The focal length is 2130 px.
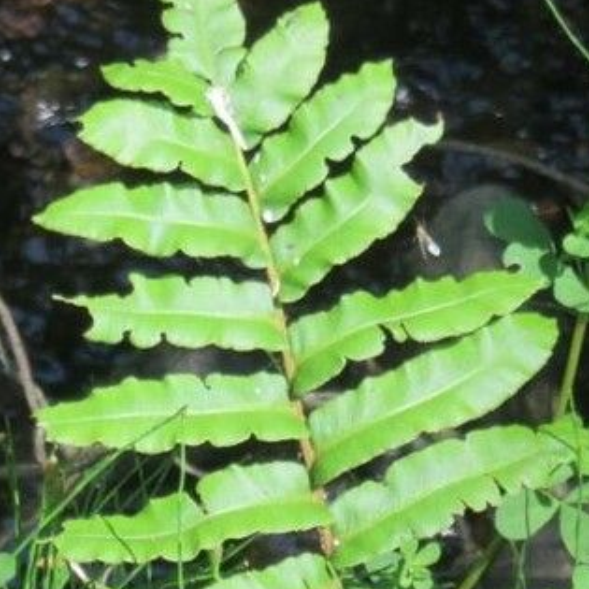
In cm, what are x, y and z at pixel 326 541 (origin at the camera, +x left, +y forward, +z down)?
(-3, 220, 26)

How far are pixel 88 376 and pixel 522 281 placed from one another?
3.24 m

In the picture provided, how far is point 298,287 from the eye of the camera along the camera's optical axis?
87.8 inches

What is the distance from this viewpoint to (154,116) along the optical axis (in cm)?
223

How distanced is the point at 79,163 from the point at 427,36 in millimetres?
1067

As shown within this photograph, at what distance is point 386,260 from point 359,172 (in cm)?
317

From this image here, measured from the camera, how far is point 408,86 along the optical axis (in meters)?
5.98

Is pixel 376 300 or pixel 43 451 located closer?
pixel 376 300

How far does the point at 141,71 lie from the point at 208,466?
2.09 m

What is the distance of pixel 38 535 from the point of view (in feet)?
8.11

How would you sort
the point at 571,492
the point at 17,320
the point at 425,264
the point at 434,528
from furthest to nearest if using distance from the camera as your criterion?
1. the point at 17,320
2. the point at 425,264
3. the point at 571,492
4. the point at 434,528

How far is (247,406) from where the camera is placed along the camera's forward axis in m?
2.20

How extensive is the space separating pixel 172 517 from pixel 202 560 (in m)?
0.73

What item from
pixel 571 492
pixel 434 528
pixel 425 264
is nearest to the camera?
pixel 434 528

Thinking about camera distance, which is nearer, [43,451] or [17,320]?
[43,451]

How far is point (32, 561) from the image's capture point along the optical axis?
2.45 m

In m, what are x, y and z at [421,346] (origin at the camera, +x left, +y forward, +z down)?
(-0.27, 4.55, 0.11)

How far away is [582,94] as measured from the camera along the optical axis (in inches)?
231

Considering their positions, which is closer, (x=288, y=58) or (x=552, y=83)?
(x=288, y=58)

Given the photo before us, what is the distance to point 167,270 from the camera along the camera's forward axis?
5.58 metres

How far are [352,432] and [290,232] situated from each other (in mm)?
233

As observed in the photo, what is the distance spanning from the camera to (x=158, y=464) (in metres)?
3.77

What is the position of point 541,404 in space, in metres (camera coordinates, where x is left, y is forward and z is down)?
(-0.48, 4.17, 0.22)
